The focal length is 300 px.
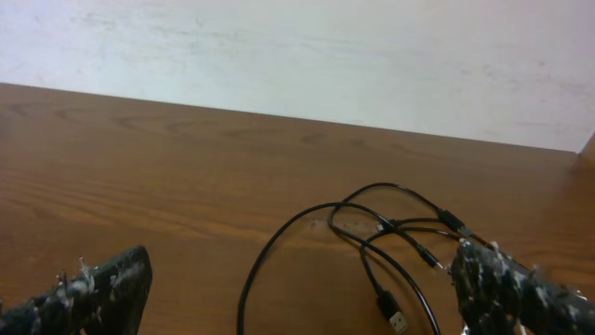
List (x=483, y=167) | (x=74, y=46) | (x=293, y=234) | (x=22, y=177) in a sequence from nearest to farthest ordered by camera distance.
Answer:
(x=293, y=234) → (x=22, y=177) → (x=483, y=167) → (x=74, y=46)

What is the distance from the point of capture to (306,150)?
1.627 ft

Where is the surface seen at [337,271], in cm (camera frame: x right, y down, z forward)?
(4.3, 10.4, 29.8)

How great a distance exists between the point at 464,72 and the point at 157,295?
57.6cm

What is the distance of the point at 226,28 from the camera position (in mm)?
520

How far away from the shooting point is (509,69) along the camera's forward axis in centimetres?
53.0

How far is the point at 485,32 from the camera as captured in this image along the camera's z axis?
1.647ft

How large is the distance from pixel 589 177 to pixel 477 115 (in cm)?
20.2

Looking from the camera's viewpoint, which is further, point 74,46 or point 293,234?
point 74,46

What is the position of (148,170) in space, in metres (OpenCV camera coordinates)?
(-0.199, 0.006, 0.408)

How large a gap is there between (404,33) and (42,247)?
1.872 feet

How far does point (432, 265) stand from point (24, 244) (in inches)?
16.04

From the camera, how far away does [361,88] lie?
0.560 meters

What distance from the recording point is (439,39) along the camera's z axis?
510 millimetres

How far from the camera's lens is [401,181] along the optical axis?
44.4 cm

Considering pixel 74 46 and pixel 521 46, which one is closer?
pixel 521 46

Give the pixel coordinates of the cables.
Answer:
(390,223)

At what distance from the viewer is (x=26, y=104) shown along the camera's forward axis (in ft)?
1.770
